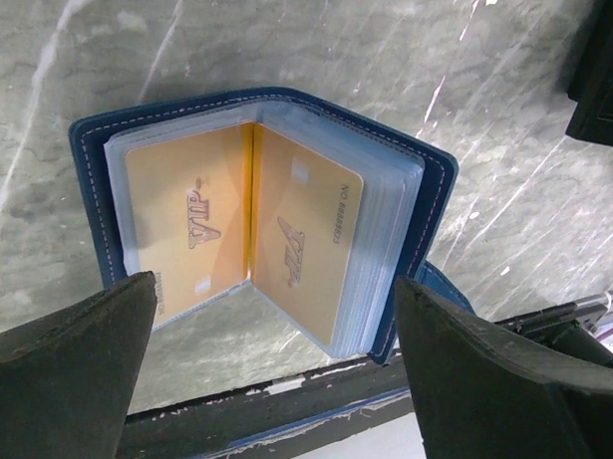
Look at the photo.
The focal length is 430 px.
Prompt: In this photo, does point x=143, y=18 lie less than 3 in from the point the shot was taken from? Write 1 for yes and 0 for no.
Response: 0

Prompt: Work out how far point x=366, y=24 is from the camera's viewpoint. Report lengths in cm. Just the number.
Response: 17.4

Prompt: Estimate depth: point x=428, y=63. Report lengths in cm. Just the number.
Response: 20.1

